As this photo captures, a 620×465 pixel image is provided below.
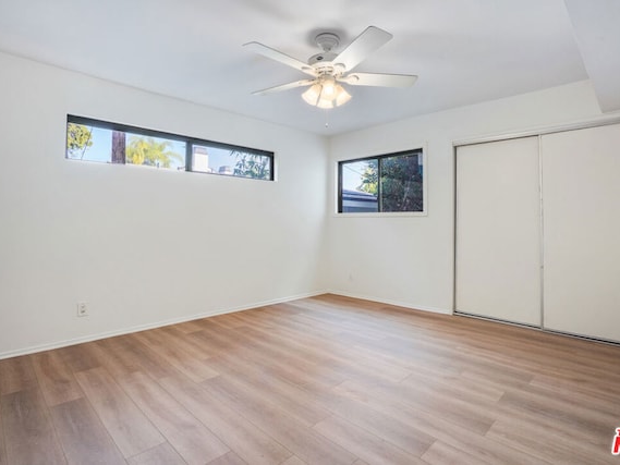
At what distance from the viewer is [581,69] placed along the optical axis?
276 cm

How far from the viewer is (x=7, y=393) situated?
6.89ft

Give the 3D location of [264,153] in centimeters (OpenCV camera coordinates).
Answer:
(-63, -110, 450)

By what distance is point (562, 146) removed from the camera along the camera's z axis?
318cm

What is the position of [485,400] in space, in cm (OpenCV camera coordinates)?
(108, 104, 198)

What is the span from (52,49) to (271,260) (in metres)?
3.03

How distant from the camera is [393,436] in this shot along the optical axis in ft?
5.46

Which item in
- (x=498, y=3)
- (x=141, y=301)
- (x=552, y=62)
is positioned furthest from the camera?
(x=141, y=301)

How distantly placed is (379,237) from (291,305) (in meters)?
1.55

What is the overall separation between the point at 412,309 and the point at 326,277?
1.54 m

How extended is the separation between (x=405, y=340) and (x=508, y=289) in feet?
4.70

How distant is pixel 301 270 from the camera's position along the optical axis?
192 inches

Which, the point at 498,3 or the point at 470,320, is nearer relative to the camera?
the point at 498,3

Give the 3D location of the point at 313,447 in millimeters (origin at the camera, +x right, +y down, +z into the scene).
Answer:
(17, 1050, 1588)

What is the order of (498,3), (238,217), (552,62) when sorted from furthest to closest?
(238,217), (552,62), (498,3)

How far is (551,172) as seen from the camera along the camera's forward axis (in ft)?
10.6

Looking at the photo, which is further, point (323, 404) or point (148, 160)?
point (148, 160)

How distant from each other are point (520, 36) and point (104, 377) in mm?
3833

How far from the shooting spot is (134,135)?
11.2 feet

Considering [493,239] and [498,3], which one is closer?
[498,3]

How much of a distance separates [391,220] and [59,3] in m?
3.82

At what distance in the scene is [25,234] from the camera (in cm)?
275

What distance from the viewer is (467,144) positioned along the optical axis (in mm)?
3815
